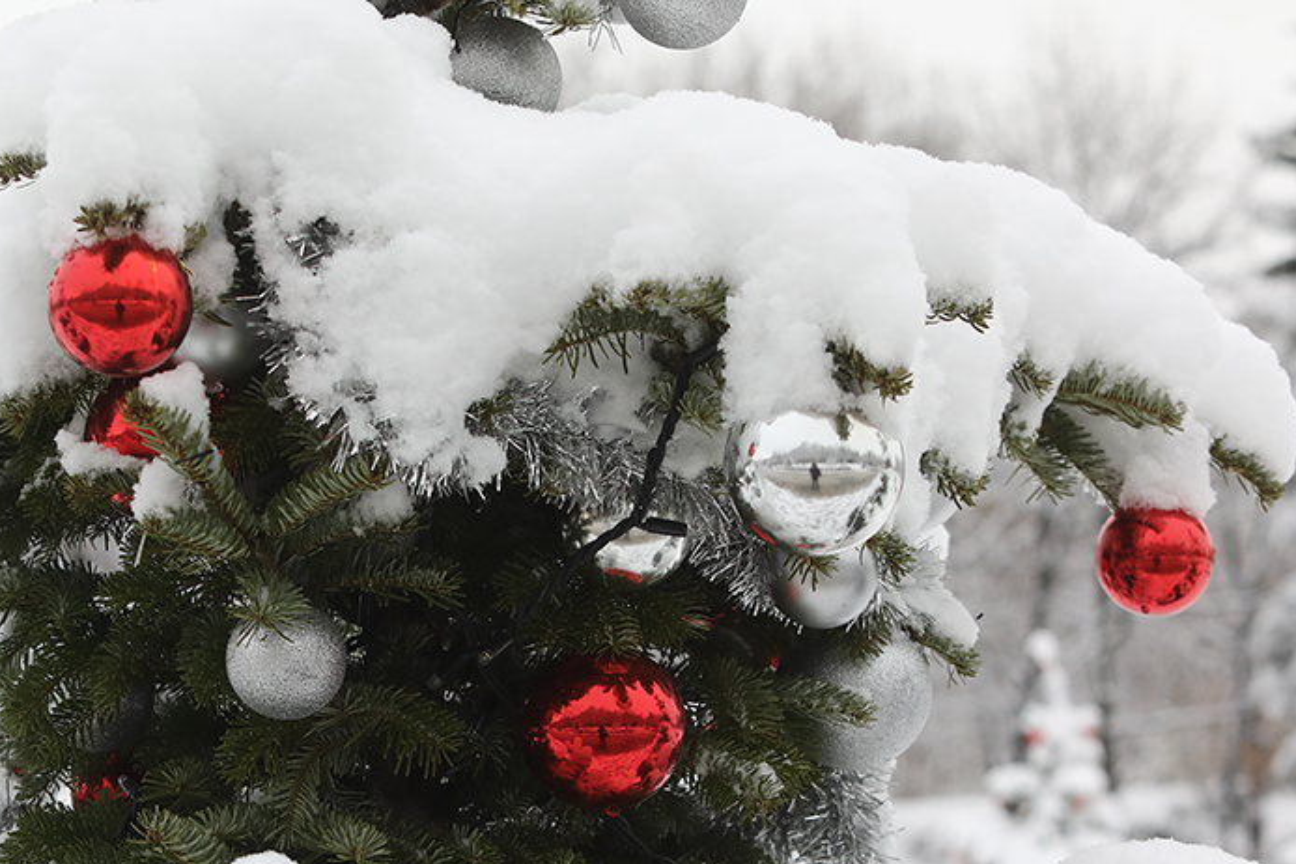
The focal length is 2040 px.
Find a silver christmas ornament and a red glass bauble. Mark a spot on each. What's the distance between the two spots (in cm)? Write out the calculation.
Silver christmas ornament: pixel (815, 480), depth ~ 85.7 cm
Red glass bauble: pixel (604, 728), depth ~ 98.4 cm
Gap in the image plane ~ 13.0 cm
Depth gap = 98.4 - 85.7 = 12.7 cm
Distance = sqrt(gap in the image plane**2 + depth gap**2) = sqrt(13.0**2 + 12.7**2) = 18.2 cm
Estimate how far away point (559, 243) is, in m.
0.913
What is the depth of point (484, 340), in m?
0.910
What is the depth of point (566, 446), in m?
0.950
